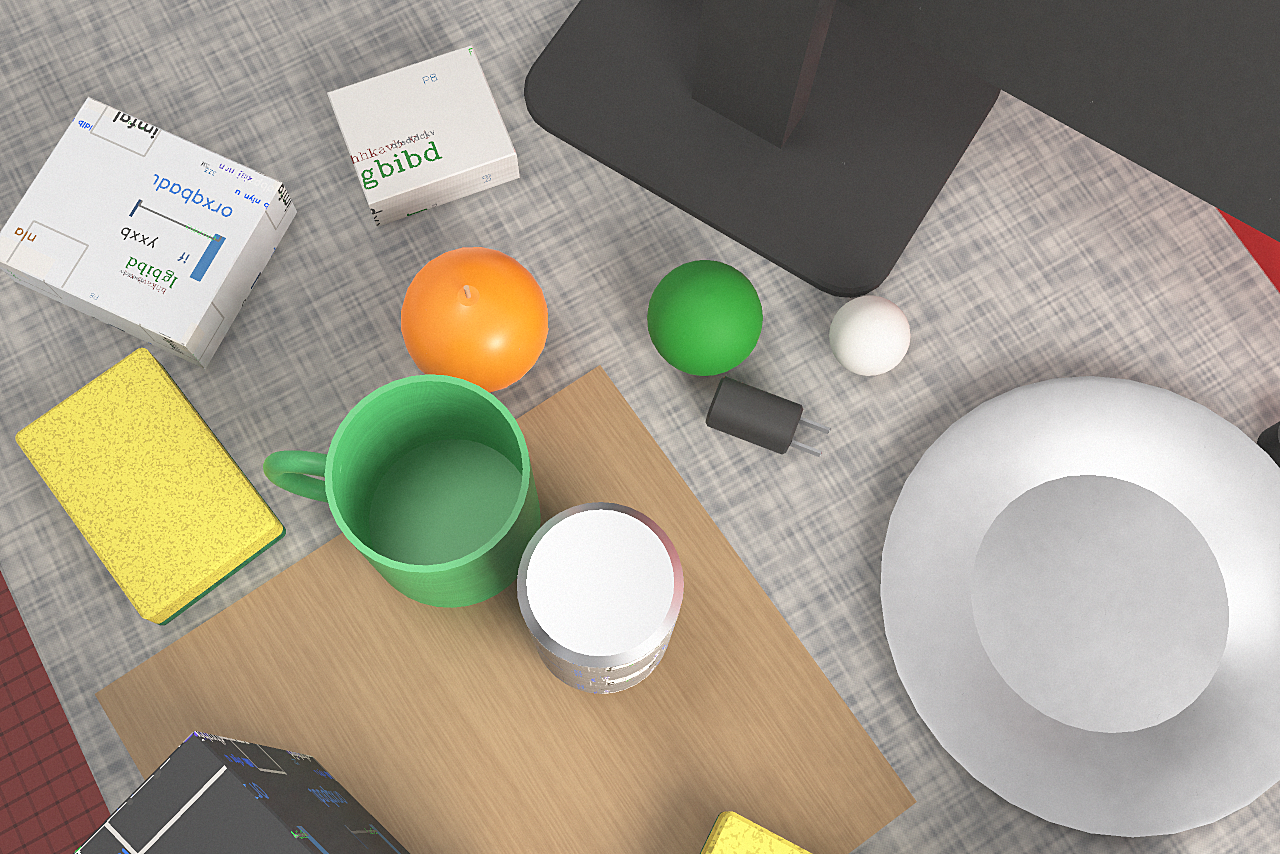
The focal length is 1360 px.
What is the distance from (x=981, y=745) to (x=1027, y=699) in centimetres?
3.6

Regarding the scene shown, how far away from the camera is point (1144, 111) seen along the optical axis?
569mm

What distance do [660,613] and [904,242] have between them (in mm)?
272

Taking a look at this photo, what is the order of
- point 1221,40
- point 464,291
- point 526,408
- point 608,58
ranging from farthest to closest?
point 608,58, point 526,408, point 464,291, point 1221,40

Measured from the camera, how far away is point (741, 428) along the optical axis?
65.7cm

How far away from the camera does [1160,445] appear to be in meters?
0.67

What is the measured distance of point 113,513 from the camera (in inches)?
24.99

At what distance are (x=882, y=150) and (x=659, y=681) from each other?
30.0 cm

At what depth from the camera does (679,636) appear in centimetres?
64.9

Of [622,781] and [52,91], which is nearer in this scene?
[622,781]

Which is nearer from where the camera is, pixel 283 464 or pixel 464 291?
pixel 283 464

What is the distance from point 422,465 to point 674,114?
0.749 feet

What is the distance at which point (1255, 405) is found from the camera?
690mm

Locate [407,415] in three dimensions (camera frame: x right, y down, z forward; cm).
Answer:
(-10.6, -0.5, 61.8)

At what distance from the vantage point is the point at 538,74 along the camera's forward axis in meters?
0.72

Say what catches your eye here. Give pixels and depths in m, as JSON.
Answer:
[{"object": "mug", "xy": [426, 488], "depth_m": 0.662}, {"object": "sponge", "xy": [150, 487], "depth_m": 0.639}]

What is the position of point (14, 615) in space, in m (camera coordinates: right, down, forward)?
(-0.723, 0.218, 1.569)

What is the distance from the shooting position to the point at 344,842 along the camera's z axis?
0.50 m
